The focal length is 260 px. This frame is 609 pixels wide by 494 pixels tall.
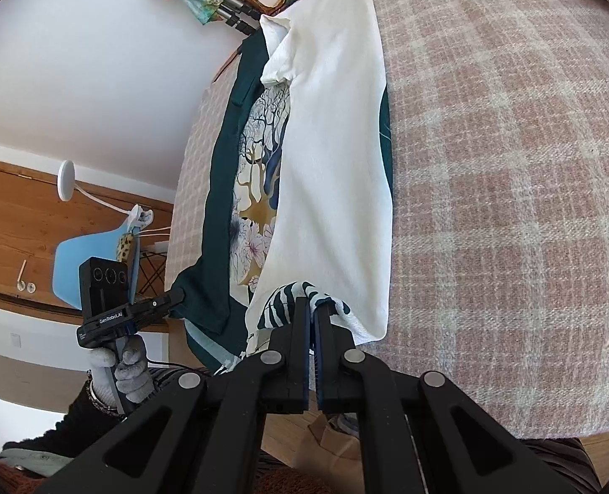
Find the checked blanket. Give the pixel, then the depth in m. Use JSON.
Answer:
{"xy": [514, 185], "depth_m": 0.094}

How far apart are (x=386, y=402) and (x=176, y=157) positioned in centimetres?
141.4

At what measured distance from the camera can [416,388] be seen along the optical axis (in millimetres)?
66

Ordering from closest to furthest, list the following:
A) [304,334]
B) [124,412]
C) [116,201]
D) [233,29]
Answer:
[304,334]
[124,412]
[233,29]
[116,201]

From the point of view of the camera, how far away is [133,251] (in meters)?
0.68

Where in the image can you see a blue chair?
(72, 263)

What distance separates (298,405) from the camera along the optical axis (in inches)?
2.59

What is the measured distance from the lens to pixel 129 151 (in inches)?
41.92

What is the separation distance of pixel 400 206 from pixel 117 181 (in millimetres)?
1846

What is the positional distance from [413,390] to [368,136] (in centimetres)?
15.5

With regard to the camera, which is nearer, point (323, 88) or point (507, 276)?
point (507, 276)

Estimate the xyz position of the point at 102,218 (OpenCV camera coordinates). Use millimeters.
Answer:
(-1248, -167, 1238)

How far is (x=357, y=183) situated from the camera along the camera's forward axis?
0.541ft

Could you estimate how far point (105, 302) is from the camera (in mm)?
260

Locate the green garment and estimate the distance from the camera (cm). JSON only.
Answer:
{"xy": [220, 210], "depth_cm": 30.9}

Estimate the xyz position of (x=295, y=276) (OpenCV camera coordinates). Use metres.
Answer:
(-0.006, 0.022, 0.191)

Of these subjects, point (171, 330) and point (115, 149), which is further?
point (171, 330)

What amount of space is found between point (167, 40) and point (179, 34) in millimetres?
43

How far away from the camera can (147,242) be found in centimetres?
84.1

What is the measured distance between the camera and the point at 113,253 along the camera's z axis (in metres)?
0.87
